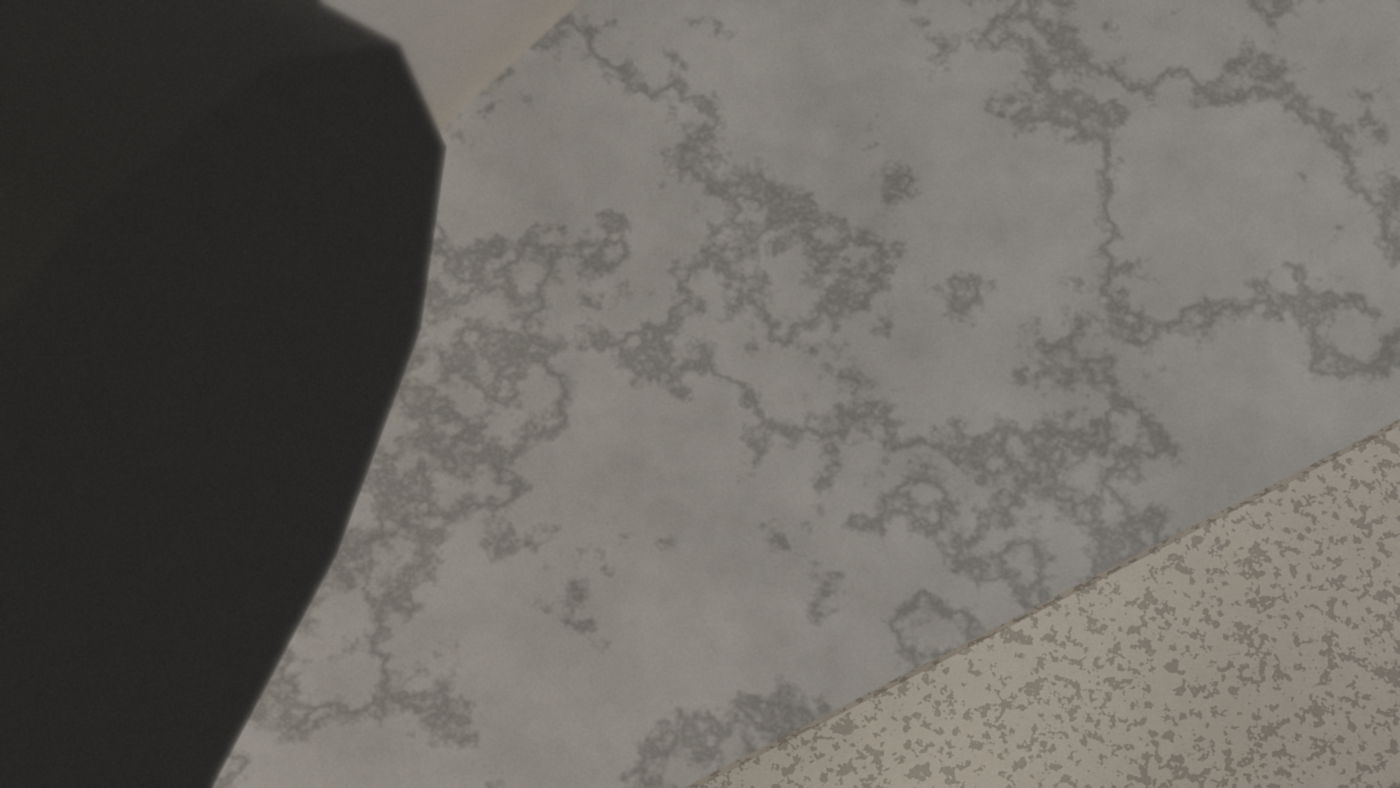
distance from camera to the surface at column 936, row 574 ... 63.6 in
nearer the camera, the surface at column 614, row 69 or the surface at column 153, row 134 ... the surface at column 153, row 134
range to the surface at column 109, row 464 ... 9.2 in
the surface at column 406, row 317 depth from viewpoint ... 10.8 in
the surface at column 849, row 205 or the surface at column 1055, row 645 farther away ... the surface at column 849, row 205
